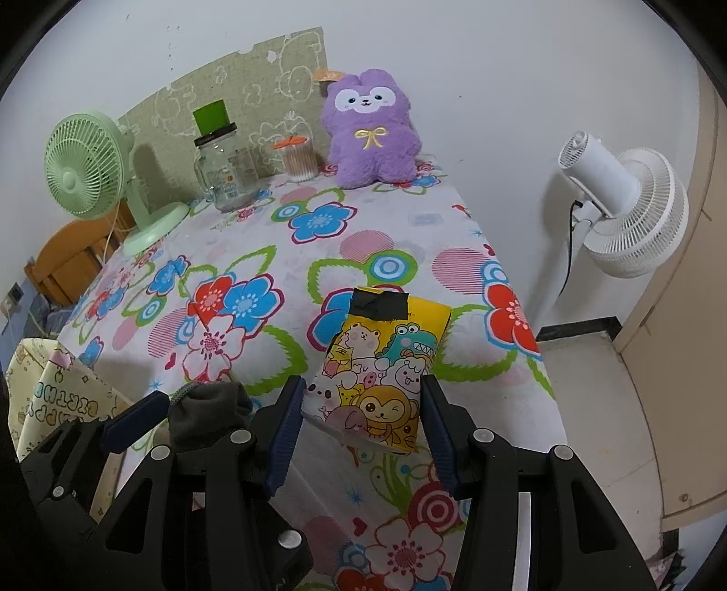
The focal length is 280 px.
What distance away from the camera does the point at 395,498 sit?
12.4cm

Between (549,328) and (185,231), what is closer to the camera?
(185,231)

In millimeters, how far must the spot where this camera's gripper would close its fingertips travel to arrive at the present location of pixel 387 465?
50

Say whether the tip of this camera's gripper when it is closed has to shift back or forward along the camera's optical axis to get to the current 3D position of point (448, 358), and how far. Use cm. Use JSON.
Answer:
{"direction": "forward", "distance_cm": 4.7}

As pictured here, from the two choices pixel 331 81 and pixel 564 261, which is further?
pixel 564 261

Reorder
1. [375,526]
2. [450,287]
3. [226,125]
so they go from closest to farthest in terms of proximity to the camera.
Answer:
1. [375,526]
2. [450,287]
3. [226,125]

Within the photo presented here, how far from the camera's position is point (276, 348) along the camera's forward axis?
0.20 meters

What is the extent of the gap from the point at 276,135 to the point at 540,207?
0.60m

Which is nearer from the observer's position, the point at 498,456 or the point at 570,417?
the point at 498,456

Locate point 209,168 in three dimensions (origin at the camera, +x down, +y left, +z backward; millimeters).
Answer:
(-223, 238, -350)

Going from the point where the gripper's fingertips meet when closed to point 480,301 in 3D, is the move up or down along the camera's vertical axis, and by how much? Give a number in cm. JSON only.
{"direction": "up", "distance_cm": 4.4}

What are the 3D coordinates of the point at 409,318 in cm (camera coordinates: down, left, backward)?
(0.3, -2.2, -12.8)

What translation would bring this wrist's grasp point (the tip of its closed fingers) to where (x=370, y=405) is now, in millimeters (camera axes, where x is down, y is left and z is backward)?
(0, -3, 23)

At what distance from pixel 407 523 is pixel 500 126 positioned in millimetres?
608

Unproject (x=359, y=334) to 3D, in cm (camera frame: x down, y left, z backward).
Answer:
(1.0, 0.1, -12.8)

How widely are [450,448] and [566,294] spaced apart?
962mm

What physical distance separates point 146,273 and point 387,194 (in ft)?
1.24

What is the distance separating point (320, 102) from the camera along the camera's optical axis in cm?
39.7

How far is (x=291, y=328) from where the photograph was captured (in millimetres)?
214

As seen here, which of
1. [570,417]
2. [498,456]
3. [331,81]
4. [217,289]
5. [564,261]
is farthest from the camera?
[570,417]

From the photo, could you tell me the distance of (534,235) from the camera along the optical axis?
59.0 centimetres

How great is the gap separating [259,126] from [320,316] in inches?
17.33

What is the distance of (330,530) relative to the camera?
0.11m

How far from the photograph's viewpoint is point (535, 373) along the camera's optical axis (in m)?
0.16

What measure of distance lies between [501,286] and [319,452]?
186 mm

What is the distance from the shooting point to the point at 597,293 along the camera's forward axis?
0.74 metres

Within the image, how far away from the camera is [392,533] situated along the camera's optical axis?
0.360 ft
